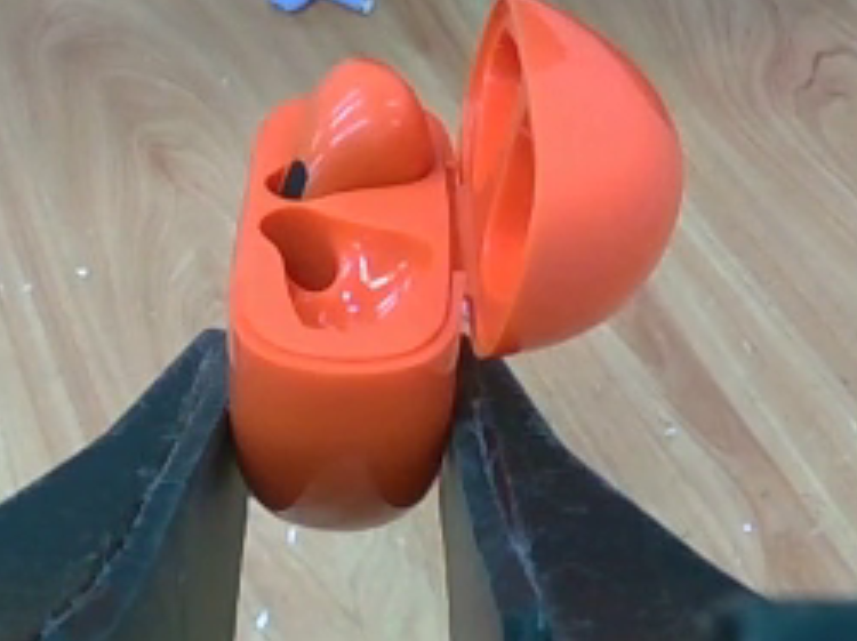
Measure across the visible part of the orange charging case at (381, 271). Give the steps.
Real size: about 4.6 cm
Endpoints: (232, 416), (614, 48)
Size in the image = sqrt((614 - 232)^2 + (416 - 48)^2) = 530 px
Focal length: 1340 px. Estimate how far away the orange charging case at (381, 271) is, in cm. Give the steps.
Depth = focal length * real size / size in the image = 1340 * 4.6 / 530 = 11.6 cm
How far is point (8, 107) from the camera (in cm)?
39.4
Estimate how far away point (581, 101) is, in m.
0.113
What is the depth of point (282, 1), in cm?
41.3
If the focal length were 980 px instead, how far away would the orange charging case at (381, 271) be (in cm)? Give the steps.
Depth = focal length * real size / size in the image = 980 * 4.6 / 530 = 8.5 cm
